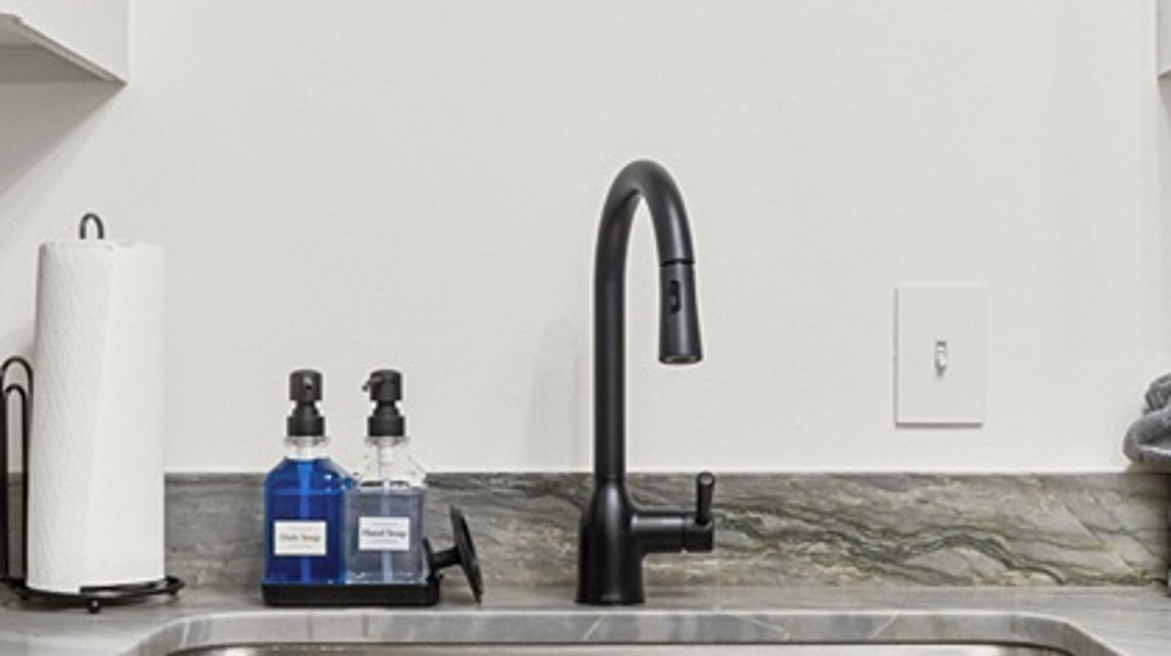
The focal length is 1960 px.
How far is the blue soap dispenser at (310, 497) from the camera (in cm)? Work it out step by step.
Edges: (307, 369), (305, 591)
Actual size ≈ 18.9 cm
Apparent size = √((307 - 305)² + (591 - 369)²) = 222 px
Distance = focal length · actual size / apparent size = 1960 · 18.9 / 222 = 166.9 cm
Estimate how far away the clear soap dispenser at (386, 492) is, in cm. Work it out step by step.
Edges: (391, 369), (390, 587)
Actual size ≈ 18.5 cm
Apparent size = √((391 - 390)² + (587 - 369)²) = 218 px
Distance = focal length · actual size / apparent size = 1960 · 18.5 / 218 = 166.3 cm
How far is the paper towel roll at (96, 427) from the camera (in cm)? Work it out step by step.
Edges: (96, 218), (96, 593)
Actual size ≈ 30.7 cm
Apparent size = 593 - 218 = 375 px
Distance = focal length · actual size / apparent size = 1960 · 30.7 / 375 = 160.5 cm
